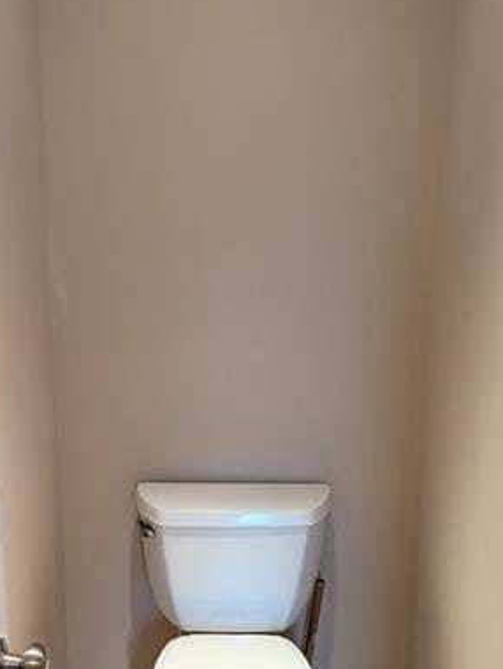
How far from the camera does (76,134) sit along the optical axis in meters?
2.16

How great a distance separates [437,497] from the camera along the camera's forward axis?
80.8 inches

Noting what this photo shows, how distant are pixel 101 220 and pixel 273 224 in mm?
391

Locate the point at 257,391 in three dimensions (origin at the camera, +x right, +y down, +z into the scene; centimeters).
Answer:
(1, 14, 224)

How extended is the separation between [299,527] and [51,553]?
599mm

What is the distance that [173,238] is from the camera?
7.16 ft

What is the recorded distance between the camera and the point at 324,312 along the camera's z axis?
7.27 feet

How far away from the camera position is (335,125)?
7.07ft

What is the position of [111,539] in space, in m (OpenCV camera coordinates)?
(-0.35, 0.51, 2.30)

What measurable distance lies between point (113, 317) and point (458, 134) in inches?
33.7

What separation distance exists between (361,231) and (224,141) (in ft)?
1.20

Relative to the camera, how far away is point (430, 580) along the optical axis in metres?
2.10

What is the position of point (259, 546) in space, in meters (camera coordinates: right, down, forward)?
(0.02, 0.48, 2.08)

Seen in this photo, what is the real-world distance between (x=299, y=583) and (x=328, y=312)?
2.08ft

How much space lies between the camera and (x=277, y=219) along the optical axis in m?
2.18

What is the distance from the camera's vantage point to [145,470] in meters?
2.27

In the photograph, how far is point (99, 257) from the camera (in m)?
2.19

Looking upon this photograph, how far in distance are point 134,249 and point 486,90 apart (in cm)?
84
